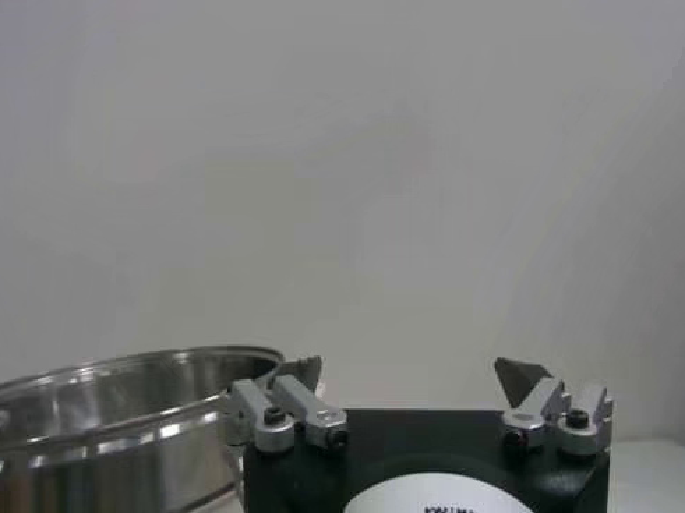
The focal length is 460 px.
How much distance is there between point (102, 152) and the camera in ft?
2.298

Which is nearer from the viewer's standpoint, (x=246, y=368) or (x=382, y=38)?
(x=246, y=368)

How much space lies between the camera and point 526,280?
64.7 centimetres

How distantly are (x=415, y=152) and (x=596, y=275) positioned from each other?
0.319 metres

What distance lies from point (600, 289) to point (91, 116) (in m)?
0.779

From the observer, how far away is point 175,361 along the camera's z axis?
1.808 ft

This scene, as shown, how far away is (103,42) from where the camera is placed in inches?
26.99

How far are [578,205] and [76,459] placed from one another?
0.640 meters

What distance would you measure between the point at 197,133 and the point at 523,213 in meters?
0.483

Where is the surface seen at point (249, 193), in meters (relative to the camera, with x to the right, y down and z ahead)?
(-0.131, -0.090, 0.678)

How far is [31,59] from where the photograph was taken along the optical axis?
2.297 ft

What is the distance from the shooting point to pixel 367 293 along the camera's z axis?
0.660 metres

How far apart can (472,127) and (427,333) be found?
0.990 ft

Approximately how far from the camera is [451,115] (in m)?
0.647

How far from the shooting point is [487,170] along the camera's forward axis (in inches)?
25.44

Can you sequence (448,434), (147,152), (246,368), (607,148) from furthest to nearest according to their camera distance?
1. (147,152)
2. (607,148)
3. (246,368)
4. (448,434)

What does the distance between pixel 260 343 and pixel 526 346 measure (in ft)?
1.267

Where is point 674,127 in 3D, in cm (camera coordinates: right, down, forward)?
(47.8, -18.6, 62.0)

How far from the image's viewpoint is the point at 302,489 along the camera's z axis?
13.1 cm

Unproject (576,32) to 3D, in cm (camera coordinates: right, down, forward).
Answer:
(33.3, -31.8, 62.6)

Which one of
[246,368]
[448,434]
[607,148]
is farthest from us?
[607,148]

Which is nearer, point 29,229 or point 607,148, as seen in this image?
point 607,148
